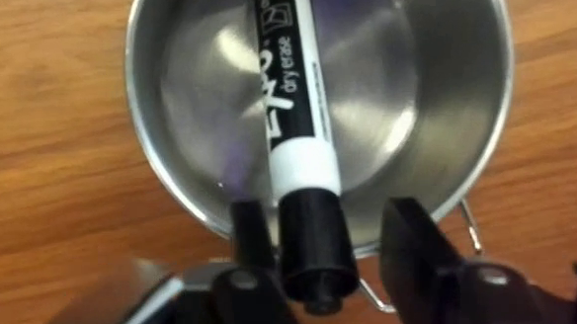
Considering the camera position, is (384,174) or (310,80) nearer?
(310,80)

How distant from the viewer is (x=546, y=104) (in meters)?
0.255

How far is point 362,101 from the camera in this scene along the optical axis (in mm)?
232

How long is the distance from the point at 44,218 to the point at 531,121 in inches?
6.61

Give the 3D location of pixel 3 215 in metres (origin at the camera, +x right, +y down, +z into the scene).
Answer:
(-0.097, 0.018, 0.238)

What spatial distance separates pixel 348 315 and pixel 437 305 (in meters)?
0.123

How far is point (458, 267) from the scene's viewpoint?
5.27 inches

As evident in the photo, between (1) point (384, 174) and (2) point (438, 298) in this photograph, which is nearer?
(2) point (438, 298)

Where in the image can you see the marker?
(289, 59)

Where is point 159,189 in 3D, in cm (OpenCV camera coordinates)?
(-4.4, 0.9, 24.4)

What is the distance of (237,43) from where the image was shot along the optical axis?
0.751 feet

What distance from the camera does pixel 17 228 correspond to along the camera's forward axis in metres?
0.239

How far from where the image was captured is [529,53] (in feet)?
0.832

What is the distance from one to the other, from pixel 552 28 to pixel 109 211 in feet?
0.530

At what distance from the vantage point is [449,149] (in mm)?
205

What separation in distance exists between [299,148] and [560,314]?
0.223 ft

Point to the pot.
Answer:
[460, 39]

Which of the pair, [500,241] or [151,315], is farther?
[500,241]

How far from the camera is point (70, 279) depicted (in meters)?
0.241
